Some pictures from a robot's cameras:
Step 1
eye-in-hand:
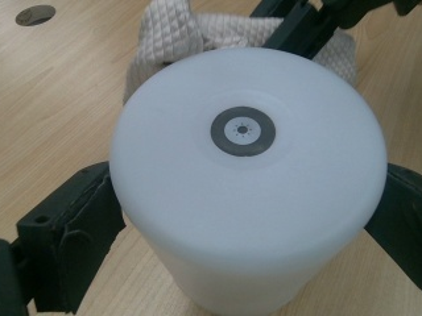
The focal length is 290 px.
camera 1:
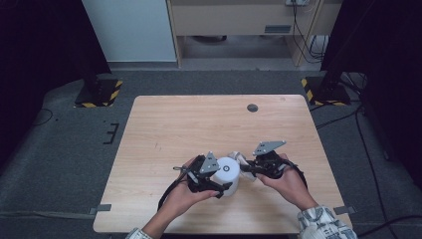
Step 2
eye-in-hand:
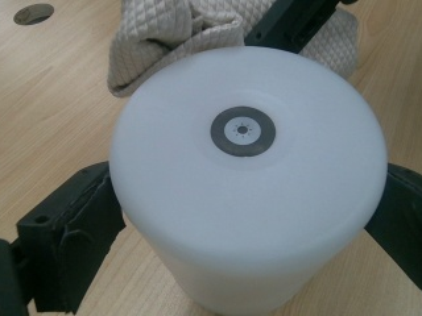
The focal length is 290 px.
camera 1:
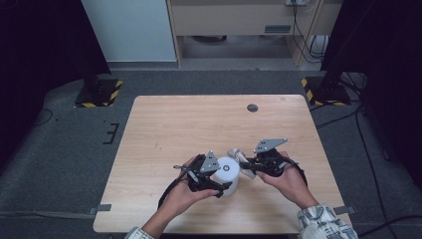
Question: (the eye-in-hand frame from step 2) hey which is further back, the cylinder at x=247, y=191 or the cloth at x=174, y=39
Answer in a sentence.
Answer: That would be the cloth.

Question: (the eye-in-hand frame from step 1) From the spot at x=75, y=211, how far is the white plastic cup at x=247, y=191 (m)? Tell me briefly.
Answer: Estimated: 0.042m.

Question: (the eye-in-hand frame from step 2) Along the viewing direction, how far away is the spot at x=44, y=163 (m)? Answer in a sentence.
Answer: Its depth is about 0.229m.

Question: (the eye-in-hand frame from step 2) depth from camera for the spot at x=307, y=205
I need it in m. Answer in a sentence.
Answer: I'd say 0.062m.

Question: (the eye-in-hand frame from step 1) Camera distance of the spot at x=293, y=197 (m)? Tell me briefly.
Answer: Roughly 0.063m from the viewpoint.

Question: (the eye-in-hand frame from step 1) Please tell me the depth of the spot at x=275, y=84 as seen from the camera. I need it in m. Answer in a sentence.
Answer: The spot at x=275, y=84 sits about 0.082m away.

